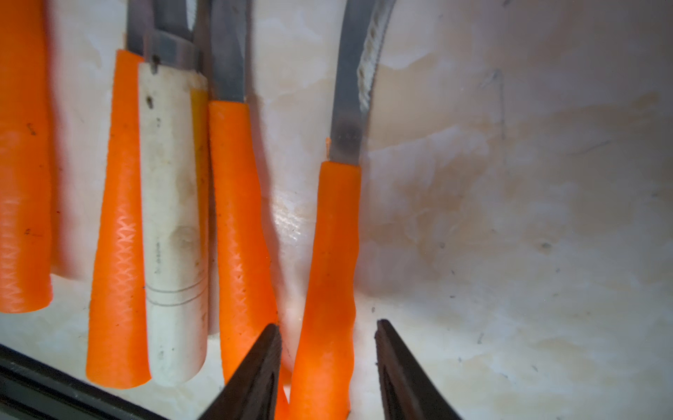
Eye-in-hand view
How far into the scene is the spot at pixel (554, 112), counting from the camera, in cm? 8.1 centimeters.
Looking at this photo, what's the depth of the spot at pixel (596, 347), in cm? 10.2 centimeters.
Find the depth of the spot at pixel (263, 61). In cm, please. 8.8 centimeters.
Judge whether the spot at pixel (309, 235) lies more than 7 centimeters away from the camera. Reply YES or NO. YES.
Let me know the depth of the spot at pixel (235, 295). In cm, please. 10.1 centimeters.
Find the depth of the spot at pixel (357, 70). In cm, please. 8.5 centimeters.
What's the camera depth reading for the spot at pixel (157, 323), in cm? 10.0 centimeters.
